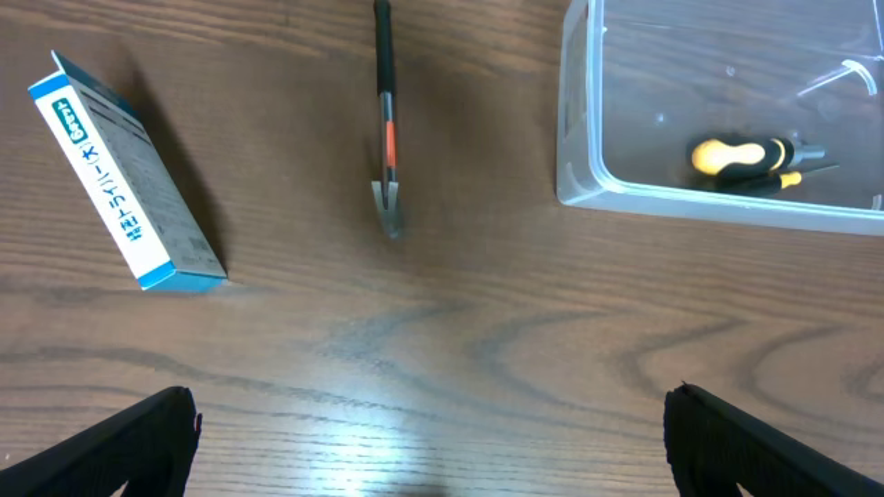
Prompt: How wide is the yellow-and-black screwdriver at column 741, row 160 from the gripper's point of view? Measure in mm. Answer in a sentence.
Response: The real-world width of the yellow-and-black screwdriver at column 741, row 160 is close to 28 millimetres.

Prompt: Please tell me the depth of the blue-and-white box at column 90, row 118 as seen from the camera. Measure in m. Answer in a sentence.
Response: The z-distance from the camera to the blue-and-white box at column 90, row 118 is 0.249 metres.

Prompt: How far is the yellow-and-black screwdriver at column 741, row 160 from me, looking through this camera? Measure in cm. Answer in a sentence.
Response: Along the camera's viewing axis, the yellow-and-black screwdriver at column 741, row 160 is 34.7 centimetres out.

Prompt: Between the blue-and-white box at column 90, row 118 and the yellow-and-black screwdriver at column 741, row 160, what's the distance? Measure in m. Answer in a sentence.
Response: The blue-and-white box at column 90, row 118 and the yellow-and-black screwdriver at column 741, row 160 sit about 0.441 metres from each other.

